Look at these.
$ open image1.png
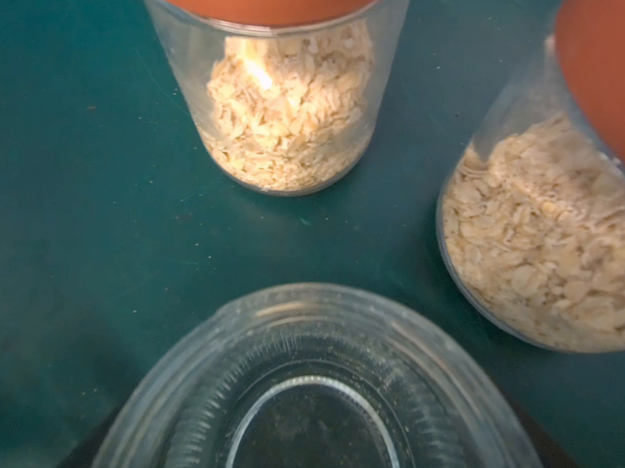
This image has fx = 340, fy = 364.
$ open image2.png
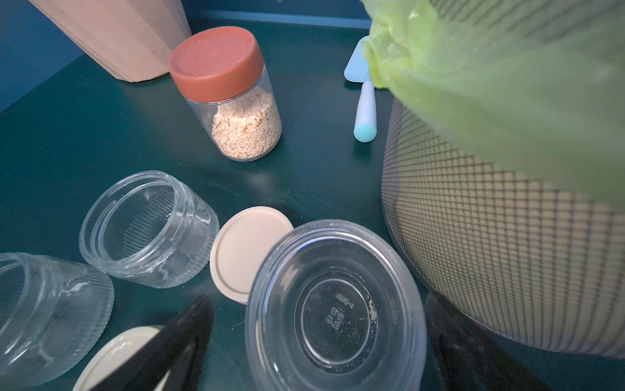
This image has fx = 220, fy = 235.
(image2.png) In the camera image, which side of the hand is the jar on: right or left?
Left
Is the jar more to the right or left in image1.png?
Right
